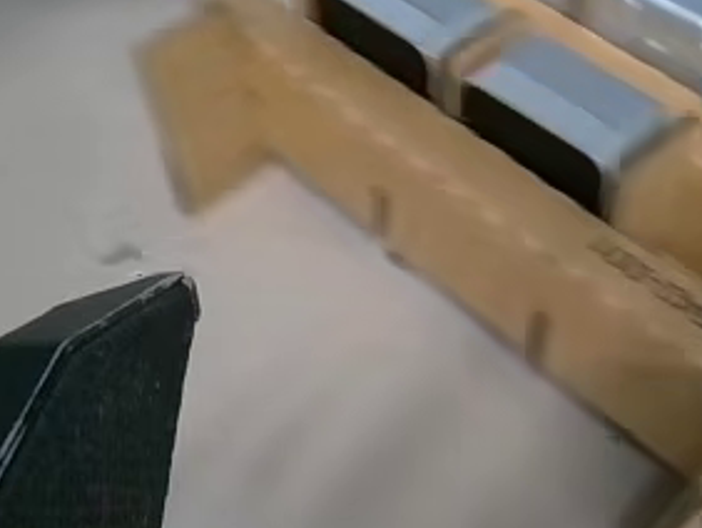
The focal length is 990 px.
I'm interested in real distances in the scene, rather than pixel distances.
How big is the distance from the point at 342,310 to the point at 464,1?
0.247ft

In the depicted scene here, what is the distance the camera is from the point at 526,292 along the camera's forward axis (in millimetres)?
201

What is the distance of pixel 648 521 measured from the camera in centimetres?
18.9

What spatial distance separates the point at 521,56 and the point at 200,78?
0.232 feet

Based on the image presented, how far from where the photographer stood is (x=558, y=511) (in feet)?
0.63

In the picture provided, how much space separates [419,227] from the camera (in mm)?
220

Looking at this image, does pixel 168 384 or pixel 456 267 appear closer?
pixel 168 384

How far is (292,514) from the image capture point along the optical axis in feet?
0.63

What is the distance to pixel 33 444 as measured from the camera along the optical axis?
69 mm

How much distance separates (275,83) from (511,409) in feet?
0.30

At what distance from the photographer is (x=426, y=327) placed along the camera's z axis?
0.724ft

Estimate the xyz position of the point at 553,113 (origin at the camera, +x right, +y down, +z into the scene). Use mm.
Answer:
(42, -31, 197)

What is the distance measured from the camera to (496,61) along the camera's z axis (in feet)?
0.68

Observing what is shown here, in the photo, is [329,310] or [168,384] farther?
[329,310]

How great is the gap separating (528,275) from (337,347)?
0.152 feet

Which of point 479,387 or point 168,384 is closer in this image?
point 168,384

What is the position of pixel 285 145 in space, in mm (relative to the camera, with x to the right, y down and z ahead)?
(-15, -29, 240)

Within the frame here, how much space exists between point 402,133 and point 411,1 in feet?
0.11

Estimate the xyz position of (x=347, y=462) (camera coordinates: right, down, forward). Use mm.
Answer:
(0, 39, 200)

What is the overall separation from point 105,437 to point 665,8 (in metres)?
0.18

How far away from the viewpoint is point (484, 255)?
206 mm
